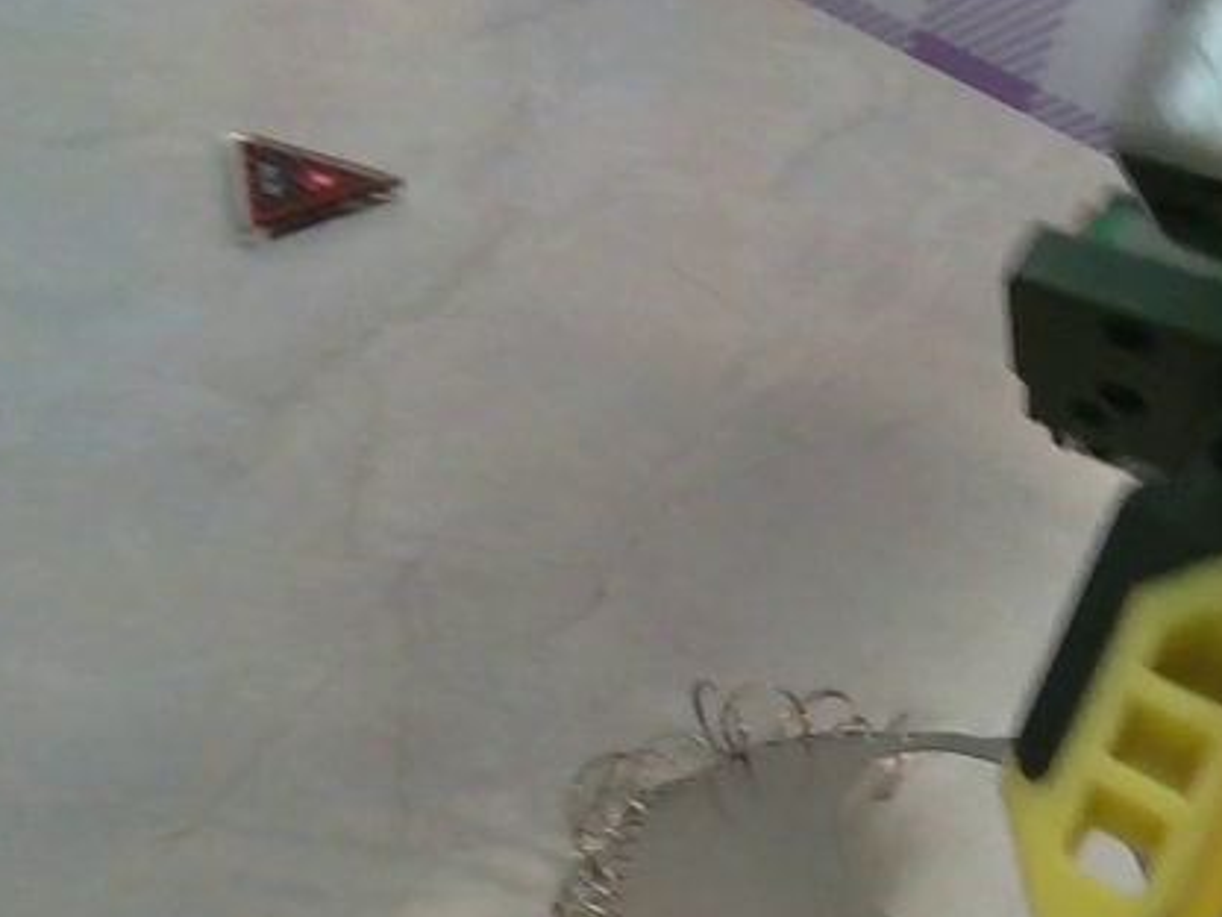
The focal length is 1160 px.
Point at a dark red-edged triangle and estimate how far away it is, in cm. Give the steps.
Pixel: (292, 186)
Edge pixels: (236, 186), (400, 186)
Apparent span = 400 - 236 = 164 px
True span ~ 5.9 cm
Depth = focal length * true span / apparent span = 1160 * 5.9 / 164 = 41.7 cm
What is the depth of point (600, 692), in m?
0.312
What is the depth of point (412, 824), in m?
0.274
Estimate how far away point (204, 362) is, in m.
0.363
